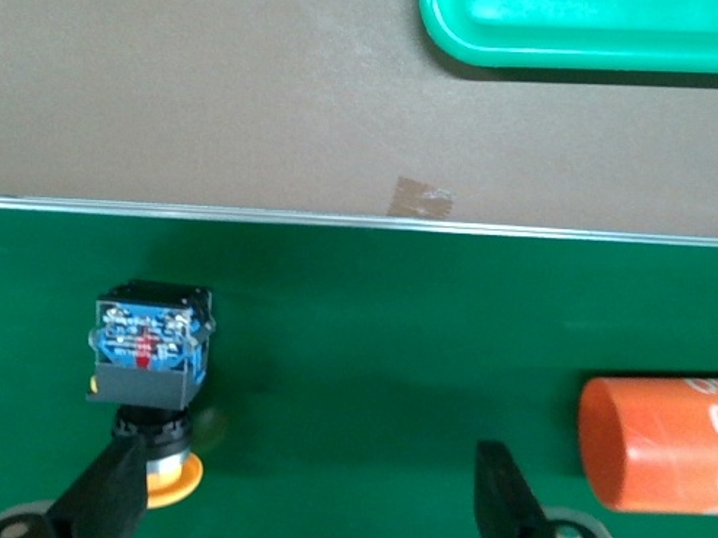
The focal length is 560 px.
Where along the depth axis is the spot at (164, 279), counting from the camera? 21.6 cm
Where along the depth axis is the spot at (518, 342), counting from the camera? 21.7 cm
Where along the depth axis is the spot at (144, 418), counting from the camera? 19.2 cm
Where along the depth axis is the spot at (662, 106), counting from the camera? 26.4 cm
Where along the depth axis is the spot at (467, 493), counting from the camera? 23.1 cm
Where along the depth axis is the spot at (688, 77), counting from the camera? 26.1 cm
